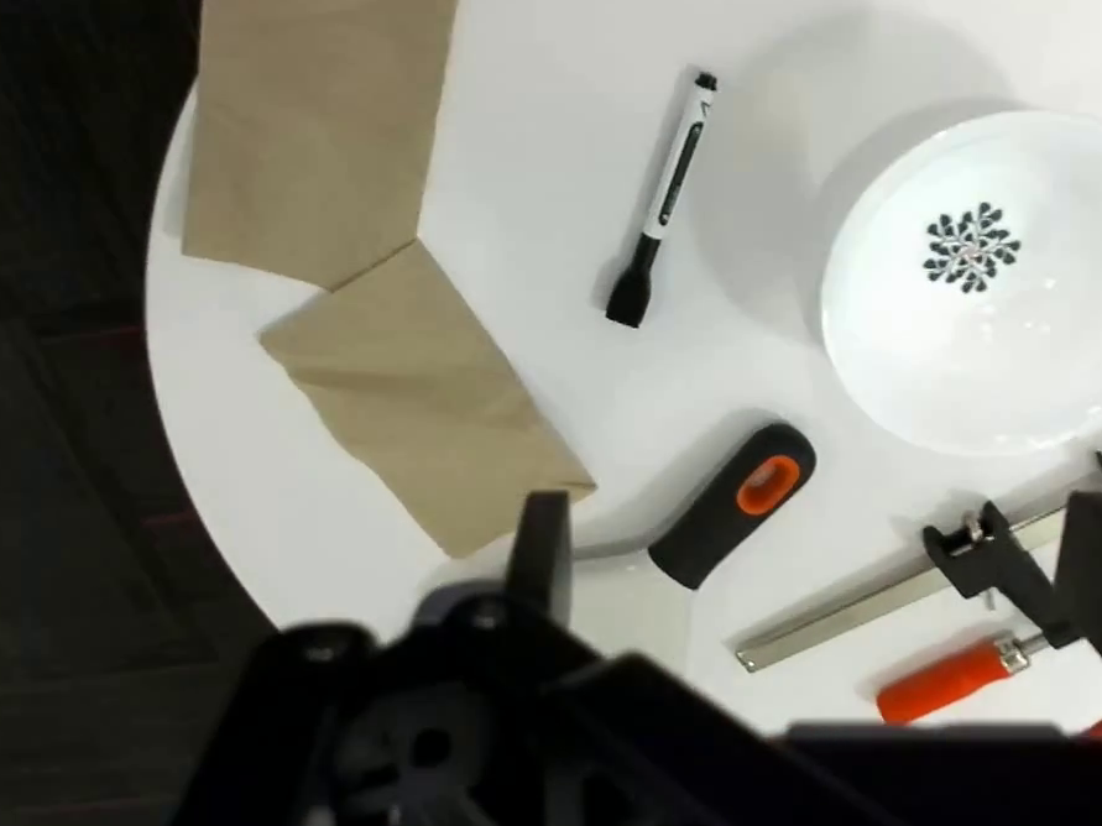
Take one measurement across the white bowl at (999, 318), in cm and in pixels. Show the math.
Physical size ~ 14.4 cm
Edges: (1006, 113), (1006, 453)
Size in the image = 453 - 113 = 340 px
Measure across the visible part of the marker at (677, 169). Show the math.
Physical size ~ 11.8 cm
Edges: (621, 322), (713, 76)
Size in the image = sqrt((713 - 621)**2 + (322 - 76)**2) = 263 px
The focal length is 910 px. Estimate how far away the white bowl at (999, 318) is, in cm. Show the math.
Distance from the camera = focal length * physical size / size in the image = 910 * 14.4 / 340 = 38.5 cm
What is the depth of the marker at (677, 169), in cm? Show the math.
Distance from the camera = focal length * physical size / size in the image = 910 * 11.8 / 263 = 40.8 cm
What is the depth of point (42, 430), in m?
1.365
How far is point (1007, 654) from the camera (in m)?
0.515
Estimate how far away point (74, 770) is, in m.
1.743
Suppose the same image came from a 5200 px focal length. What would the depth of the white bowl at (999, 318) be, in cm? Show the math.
Distance from the camera = focal length * physical size / size in the image = 5200 * 14.4 / 340 = 220.2 cm
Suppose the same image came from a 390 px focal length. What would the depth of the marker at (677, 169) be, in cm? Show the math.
Distance from the camera = focal length * physical size / size in the image = 390 * 11.8 / 263 = 17.5 cm
